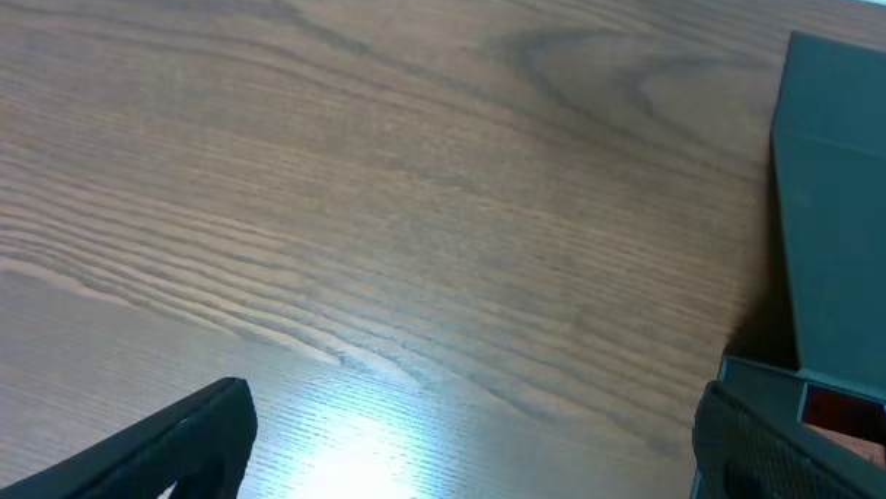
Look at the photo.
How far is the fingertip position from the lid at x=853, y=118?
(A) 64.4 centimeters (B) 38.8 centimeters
B
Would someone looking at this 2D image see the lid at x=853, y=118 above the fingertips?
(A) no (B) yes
B
